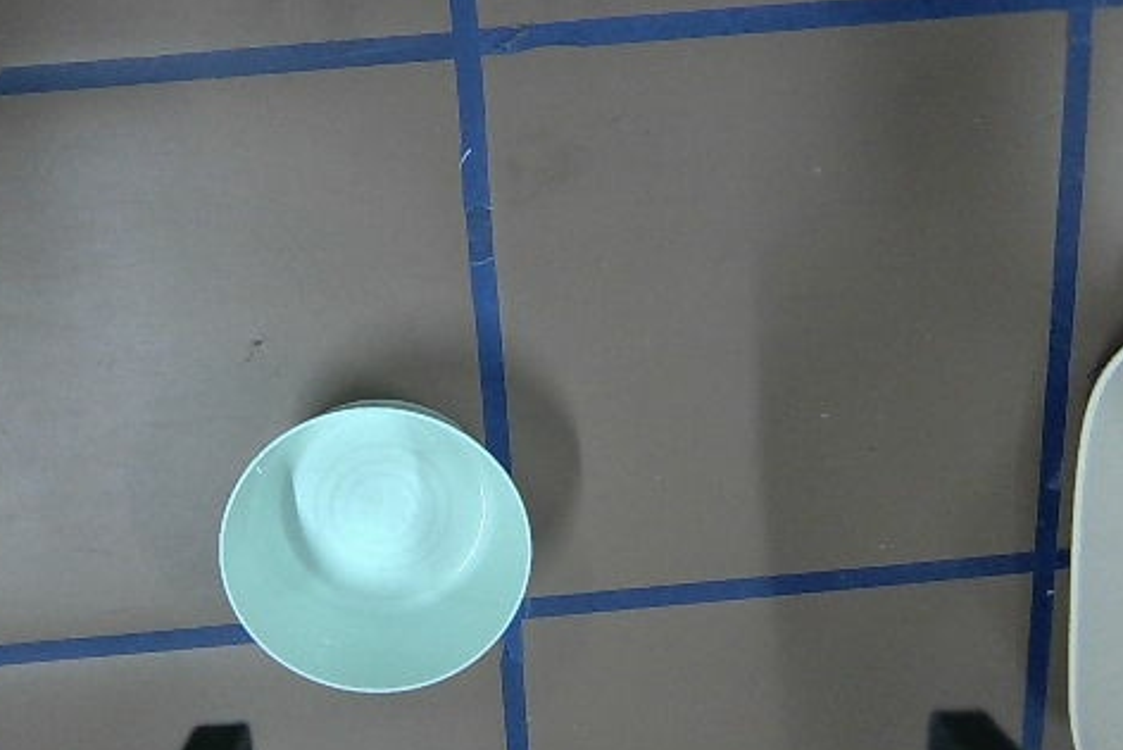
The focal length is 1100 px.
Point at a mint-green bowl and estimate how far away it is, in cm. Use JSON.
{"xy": [372, 548], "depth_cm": 46.3}
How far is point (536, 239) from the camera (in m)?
0.434
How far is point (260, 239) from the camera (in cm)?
42.9
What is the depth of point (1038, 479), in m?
0.471
